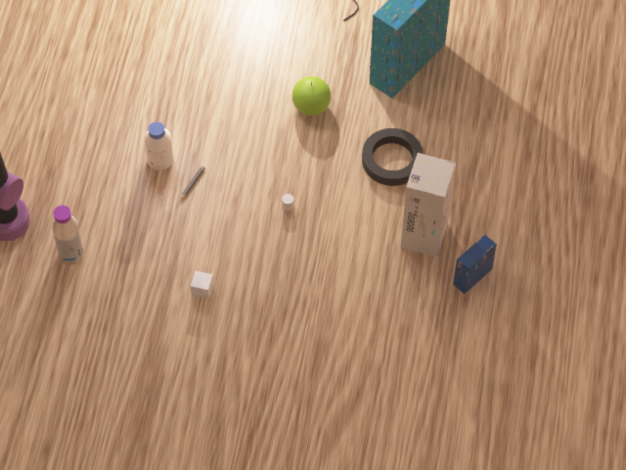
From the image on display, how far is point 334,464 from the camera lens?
294.3cm

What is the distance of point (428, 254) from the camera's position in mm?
3150

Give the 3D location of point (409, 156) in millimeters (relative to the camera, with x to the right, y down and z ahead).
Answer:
(179, -146, 3263)

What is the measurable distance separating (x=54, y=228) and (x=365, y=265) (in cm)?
55.5

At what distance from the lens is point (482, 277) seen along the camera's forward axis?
3127 millimetres

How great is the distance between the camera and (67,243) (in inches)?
121.04

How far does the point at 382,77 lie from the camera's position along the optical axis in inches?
129.84

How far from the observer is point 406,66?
329.0 centimetres

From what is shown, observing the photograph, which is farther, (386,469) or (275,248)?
(275,248)

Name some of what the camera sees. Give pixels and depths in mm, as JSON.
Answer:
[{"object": "box", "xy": [427, 205], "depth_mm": 3014}]

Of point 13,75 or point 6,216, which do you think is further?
point 13,75

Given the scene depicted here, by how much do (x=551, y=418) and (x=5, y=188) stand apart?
101.9cm

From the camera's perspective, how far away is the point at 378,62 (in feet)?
10.729

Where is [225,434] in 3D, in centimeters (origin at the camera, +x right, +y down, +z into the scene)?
(-14.8, 33.7, 297.1)

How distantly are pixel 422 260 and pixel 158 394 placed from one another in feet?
1.741

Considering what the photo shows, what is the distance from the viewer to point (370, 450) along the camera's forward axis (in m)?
2.956

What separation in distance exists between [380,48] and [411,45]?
0.062 metres

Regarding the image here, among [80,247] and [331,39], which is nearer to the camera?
[80,247]
